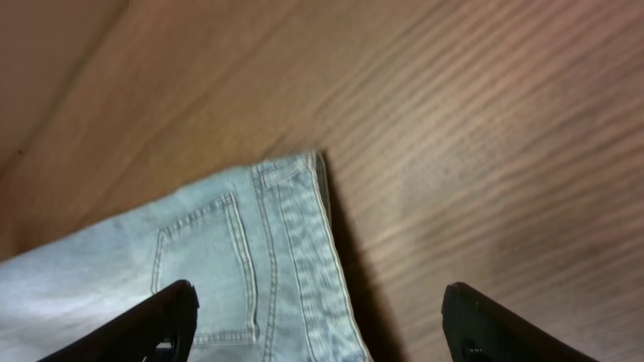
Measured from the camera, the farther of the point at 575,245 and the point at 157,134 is the point at 157,134.
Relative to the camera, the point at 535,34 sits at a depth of 21cm.
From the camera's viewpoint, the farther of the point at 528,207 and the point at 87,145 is the point at 87,145.
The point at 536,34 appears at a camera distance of 21cm.
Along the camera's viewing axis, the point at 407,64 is 25cm out.
